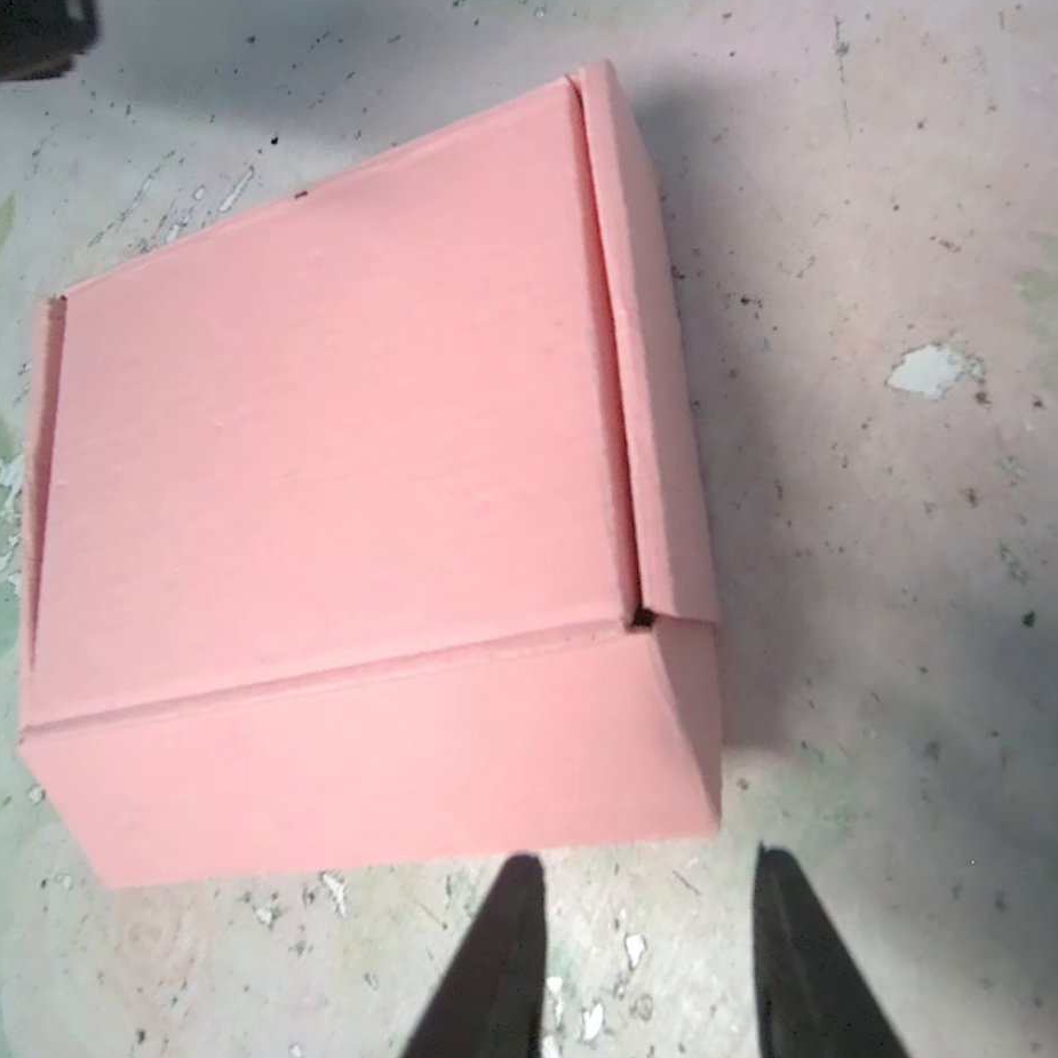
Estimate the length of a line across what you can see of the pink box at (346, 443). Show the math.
Physical size ≈ 13.2 cm
Opposite edges: (323, 183), (385, 861)
Apparent size = √((385 - 323)² + (861 - 183)²) = 681 px
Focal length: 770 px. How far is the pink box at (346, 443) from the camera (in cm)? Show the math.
Depth = focal length · physical size / apparent size = 770 · 13.2 / 681 = 14.9 cm
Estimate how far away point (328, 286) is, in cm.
16.2
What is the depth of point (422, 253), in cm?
15.5
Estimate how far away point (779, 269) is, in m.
0.173
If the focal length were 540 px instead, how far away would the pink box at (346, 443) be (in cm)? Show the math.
Depth = focal length · physical size / apparent size = 540 · 13.2 / 681 = 10.5 cm
